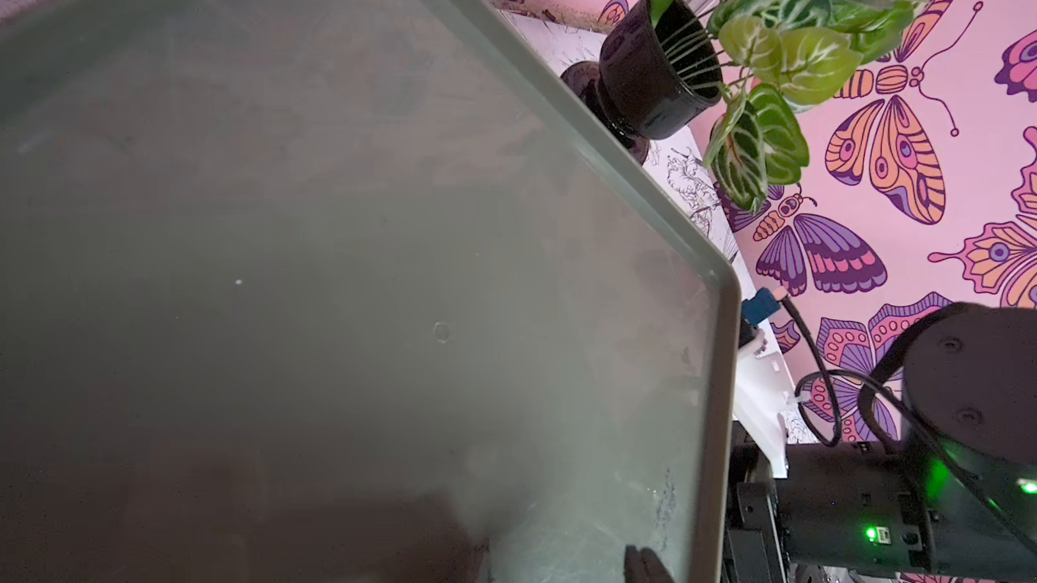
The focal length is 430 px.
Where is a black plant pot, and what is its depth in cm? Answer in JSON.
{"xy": [637, 93], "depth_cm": 32.7}
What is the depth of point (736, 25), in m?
0.216
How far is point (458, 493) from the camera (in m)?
0.101
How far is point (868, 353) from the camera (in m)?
0.647
